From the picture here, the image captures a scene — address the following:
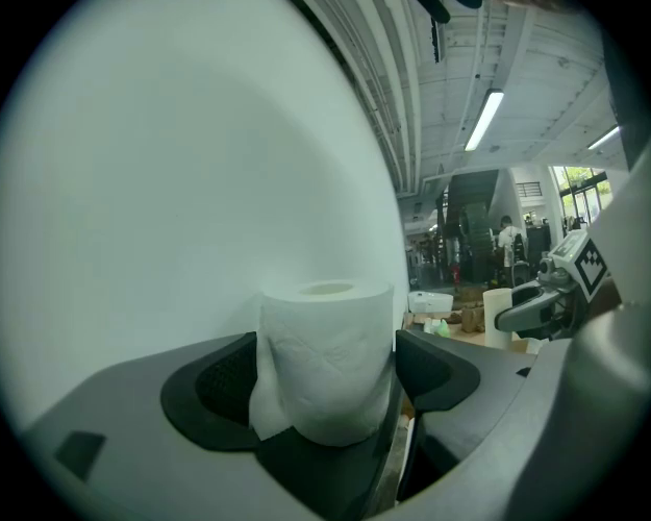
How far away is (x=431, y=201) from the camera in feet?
13.689

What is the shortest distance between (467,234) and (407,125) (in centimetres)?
301.0

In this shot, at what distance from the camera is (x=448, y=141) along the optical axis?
191.2cm

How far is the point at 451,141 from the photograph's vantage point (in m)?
1.895

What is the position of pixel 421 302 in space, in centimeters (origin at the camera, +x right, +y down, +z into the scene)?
(101.1, 44.6, 147.3)

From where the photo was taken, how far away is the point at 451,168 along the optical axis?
8.692ft

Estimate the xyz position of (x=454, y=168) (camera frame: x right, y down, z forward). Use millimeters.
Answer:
(2883, -2085, 2618)

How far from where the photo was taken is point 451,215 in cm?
340.8

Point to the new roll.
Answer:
(327,340)

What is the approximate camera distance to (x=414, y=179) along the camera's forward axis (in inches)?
117.97

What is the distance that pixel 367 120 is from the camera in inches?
51.57

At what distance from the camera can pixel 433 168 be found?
2.734 m
